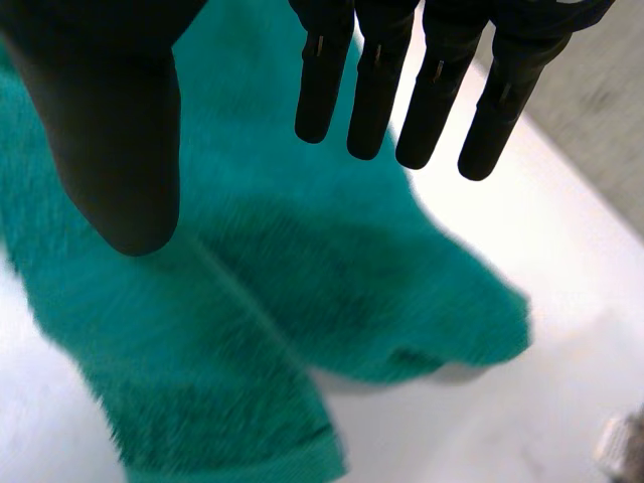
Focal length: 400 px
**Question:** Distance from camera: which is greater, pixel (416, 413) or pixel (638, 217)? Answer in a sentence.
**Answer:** Measured from the camera, the farther of pixel (416, 413) and pixel (638, 217) is pixel (638, 217).

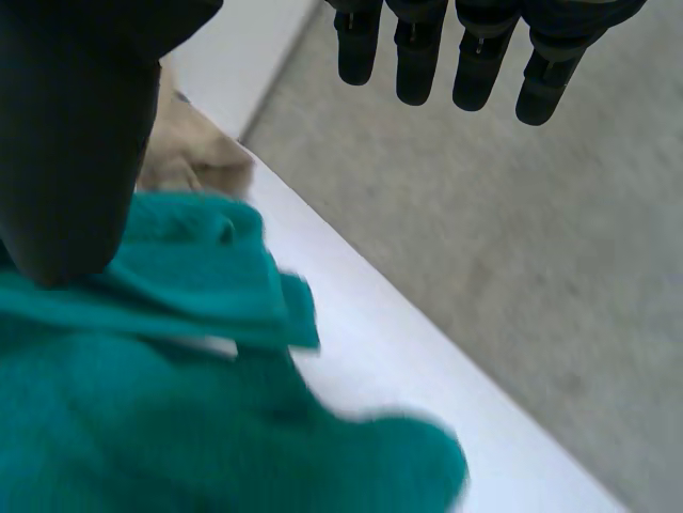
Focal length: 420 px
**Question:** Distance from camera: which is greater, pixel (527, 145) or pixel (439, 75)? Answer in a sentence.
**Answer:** Measured from the camera, the farther of pixel (527, 145) and pixel (439, 75) is pixel (439, 75).

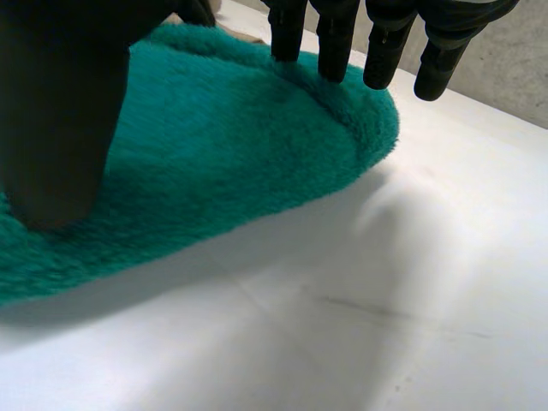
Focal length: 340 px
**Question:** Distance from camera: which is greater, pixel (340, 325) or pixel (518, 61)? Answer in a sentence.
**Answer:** Measured from the camera, the farther of pixel (340, 325) and pixel (518, 61) is pixel (518, 61).

